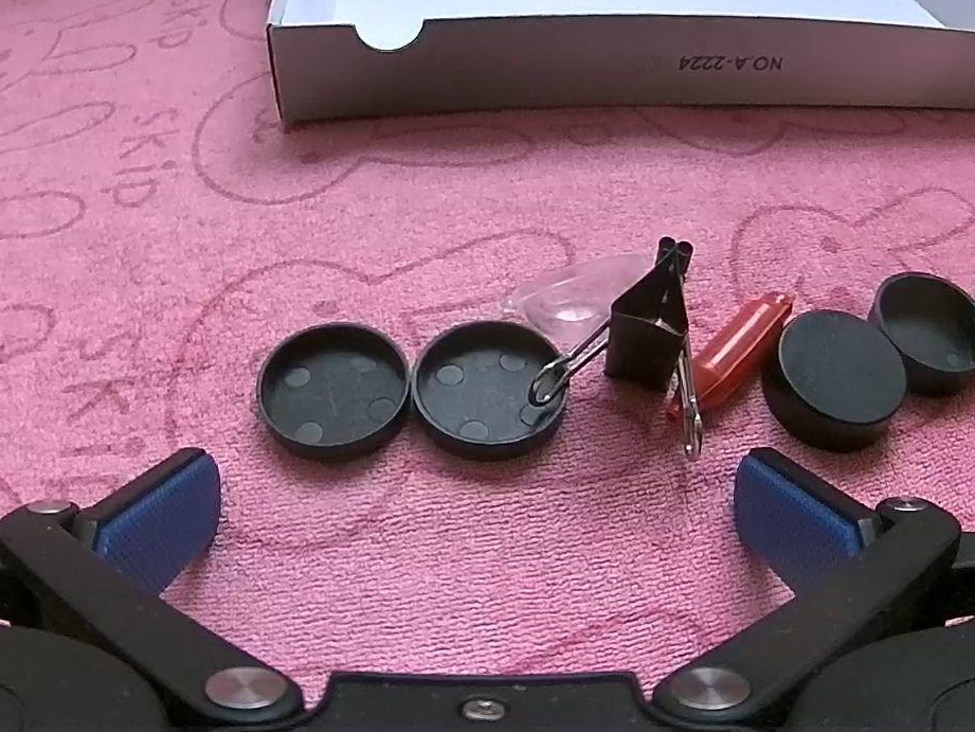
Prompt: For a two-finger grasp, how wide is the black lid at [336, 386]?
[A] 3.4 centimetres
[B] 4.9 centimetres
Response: [A] 3.4 centimetres

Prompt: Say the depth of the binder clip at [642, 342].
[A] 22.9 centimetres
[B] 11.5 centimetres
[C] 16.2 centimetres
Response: [C] 16.2 centimetres

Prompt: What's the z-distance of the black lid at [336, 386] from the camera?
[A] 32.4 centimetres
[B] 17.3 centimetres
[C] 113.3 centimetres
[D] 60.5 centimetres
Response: [B] 17.3 centimetres

